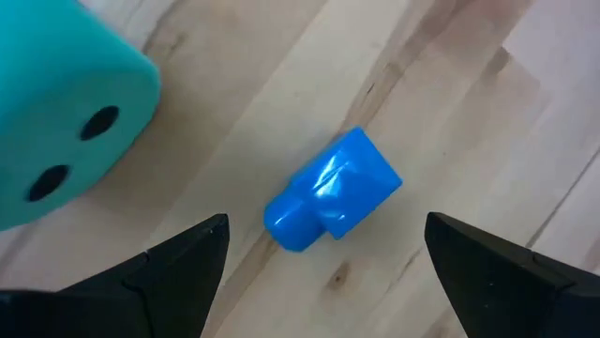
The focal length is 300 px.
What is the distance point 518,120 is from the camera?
0.554ft

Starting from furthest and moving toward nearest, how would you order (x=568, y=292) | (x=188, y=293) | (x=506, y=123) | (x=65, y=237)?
(x=506, y=123) → (x=65, y=237) → (x=188, y=293) → (x=568, y=292)

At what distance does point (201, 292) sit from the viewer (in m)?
0.08

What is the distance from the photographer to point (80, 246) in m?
0.15

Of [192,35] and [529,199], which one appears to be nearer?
[192,35]

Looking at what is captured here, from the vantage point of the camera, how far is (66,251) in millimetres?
146

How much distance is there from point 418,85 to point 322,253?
10.2cm

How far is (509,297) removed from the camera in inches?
2.75

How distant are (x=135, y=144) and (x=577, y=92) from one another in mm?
242

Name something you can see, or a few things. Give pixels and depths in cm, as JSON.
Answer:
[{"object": "teal die", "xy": [56, 103], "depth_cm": 8.4}, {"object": "blue block", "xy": [334, 203], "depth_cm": 12.6}]

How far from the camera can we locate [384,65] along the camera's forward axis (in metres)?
0.16

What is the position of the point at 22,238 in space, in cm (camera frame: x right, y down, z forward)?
(-13.3, 3.1, 14.3)

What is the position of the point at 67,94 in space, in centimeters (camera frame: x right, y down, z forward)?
(-6.7, -2.2, 8.5)

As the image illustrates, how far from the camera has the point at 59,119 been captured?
0.291ft

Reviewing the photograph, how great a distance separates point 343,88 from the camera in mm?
156

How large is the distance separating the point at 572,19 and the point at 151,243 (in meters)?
0.26

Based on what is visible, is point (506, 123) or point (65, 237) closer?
point (65, 237)

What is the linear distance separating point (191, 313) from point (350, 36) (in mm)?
141
